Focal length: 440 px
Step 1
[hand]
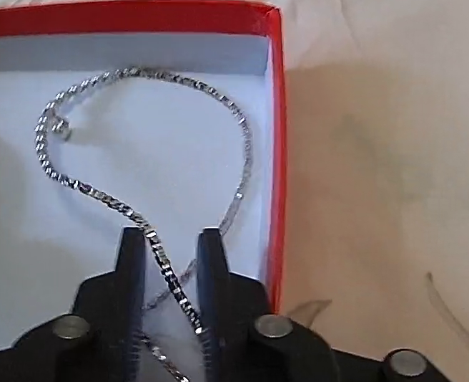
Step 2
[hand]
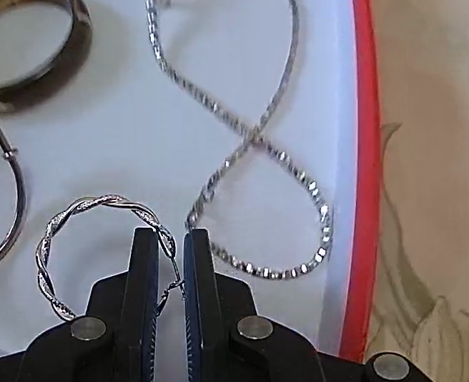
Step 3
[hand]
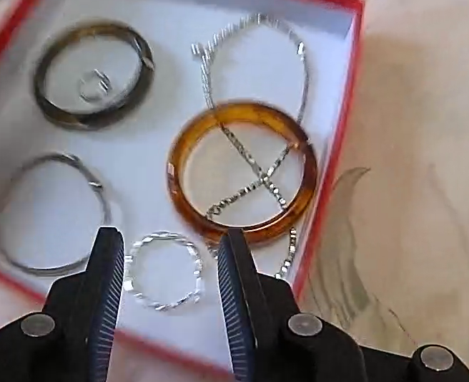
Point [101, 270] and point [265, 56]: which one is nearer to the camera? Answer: point [101, 270]
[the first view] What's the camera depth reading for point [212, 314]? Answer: 9.2 centimetres
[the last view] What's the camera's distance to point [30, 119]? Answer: 24.6 centimetres
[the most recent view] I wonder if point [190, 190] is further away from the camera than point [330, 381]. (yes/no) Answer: yes
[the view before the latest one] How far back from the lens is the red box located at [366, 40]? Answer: 13.5 centimetres
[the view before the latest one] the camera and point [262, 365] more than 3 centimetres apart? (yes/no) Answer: yes
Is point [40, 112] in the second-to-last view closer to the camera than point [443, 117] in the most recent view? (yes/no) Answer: yes
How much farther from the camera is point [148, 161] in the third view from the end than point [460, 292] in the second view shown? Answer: 3.3 centimetres
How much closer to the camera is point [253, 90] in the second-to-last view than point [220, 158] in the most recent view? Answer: 6.3 centimetres
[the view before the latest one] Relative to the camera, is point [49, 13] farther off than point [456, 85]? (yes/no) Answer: yes
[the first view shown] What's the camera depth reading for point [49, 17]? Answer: 15.5 centimetres
